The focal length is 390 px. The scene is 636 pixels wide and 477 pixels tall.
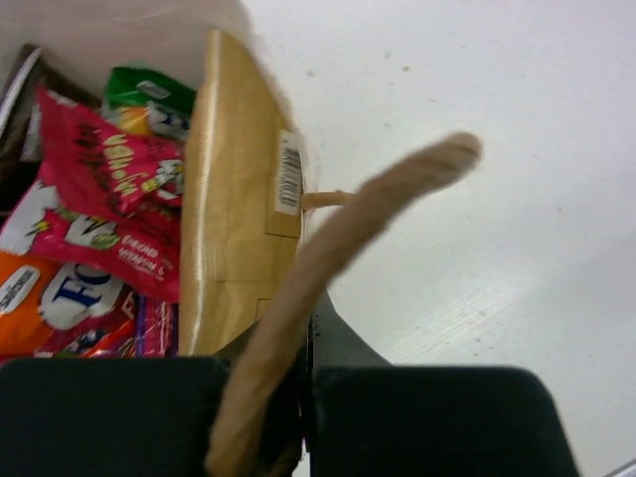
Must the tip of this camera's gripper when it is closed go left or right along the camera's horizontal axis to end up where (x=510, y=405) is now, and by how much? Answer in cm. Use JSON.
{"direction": "right", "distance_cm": 2.4}

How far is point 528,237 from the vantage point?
0.43 meters

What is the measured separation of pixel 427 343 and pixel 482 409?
410mm

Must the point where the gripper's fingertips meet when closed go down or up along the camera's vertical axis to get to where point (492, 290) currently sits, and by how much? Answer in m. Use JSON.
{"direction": "down", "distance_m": 0.029}

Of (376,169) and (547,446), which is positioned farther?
(376,169)

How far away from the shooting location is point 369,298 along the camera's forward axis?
0.42 metres

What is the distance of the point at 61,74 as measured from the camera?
21.7cm

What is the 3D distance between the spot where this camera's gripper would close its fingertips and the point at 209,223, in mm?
52

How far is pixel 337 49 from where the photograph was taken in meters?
0.44

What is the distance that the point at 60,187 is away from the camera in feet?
0.66

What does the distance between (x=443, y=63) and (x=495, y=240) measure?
21.0 centimetres

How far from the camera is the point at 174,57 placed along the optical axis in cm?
21.3

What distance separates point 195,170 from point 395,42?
36.1cm

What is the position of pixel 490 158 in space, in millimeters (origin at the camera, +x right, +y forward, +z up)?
(186, 431, 93)

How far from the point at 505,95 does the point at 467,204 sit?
132 mm

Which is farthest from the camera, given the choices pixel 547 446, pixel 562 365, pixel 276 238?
pixel 562 365

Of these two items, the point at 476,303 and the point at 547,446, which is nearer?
the point at 547,446

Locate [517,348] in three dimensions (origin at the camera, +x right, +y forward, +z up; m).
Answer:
(0.210, 0.418, -0.116)

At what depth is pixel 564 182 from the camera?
429 mm

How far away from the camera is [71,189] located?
0.664 feet

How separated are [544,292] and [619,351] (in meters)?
0.10

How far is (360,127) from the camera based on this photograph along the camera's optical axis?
43.5 cm

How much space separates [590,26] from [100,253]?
0.55 m

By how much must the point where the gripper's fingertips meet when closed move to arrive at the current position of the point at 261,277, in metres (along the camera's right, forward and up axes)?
(-0.018, 0.015, 0.009)

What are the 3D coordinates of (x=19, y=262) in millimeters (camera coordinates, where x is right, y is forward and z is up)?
(-157, 197, -11)

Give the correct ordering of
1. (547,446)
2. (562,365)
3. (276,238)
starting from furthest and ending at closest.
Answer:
(562,365) → (276,238) → (547,446)
